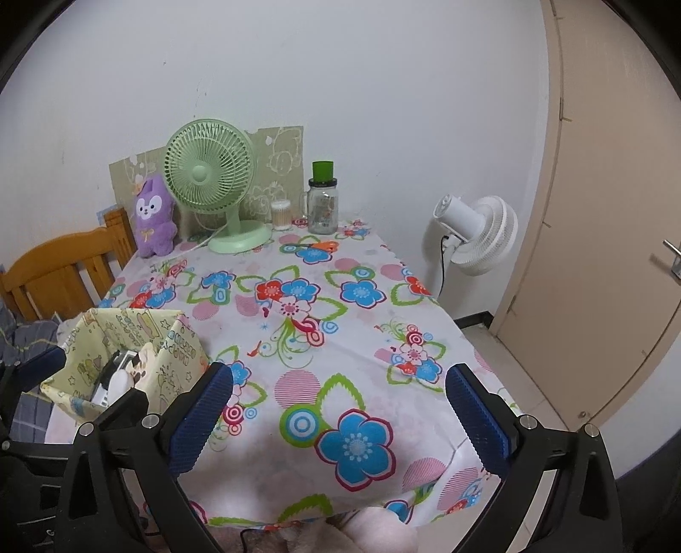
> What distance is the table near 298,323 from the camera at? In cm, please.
around 38.2 centimetres
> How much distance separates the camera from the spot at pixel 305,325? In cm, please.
around 39.7 centimetres
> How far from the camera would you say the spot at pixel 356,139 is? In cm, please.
around 67.0 centimetres
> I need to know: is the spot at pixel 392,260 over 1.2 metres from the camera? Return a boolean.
false
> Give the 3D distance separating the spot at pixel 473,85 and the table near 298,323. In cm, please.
around 95.5 centimetres
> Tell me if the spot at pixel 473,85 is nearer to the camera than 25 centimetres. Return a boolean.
false
